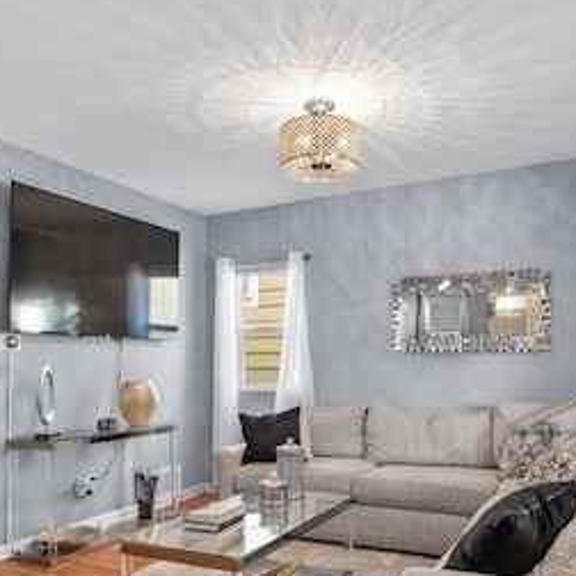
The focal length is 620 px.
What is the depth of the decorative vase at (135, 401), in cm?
444.1
